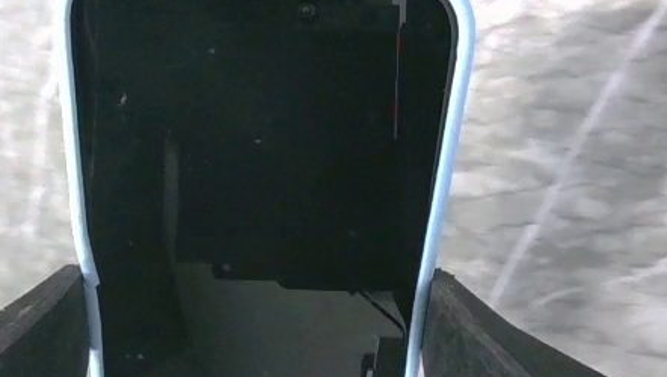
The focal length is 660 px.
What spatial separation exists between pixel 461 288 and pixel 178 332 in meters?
0.058

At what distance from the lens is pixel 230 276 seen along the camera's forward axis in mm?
132

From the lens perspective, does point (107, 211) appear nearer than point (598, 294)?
Yes

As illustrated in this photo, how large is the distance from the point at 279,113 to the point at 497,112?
120 mm

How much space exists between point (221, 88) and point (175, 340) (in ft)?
0.179

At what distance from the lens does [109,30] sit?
113mm

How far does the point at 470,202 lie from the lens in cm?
23.1

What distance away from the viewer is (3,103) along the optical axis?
0.415m

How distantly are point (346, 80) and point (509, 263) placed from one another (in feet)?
0.430

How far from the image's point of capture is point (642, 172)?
198 mm

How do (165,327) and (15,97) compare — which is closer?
(165,327)

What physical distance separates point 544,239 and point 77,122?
156 millimetres

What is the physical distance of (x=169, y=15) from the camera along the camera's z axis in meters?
0.113

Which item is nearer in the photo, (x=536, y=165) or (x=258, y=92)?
(x=258, y=92)

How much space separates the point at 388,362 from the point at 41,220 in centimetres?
33.8

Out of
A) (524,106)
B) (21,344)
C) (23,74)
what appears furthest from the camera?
(23,74)

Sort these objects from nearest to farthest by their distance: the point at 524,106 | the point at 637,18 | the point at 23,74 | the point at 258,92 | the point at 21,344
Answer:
1. the point at 21,344
2. the point at 258,92
3. the point at 637,18
4. the point at 524,106
5. the point at 23,74

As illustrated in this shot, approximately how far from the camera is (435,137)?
0.122m

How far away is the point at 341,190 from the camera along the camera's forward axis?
126 millimetres

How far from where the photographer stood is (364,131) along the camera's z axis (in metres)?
0.121

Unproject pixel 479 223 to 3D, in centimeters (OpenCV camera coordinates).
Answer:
(5.0, 1.2, 23.0)

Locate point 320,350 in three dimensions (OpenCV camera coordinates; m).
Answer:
(-0.003, 0.034, 0.138)

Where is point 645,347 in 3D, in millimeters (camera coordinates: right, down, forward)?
(95, 49, 205)
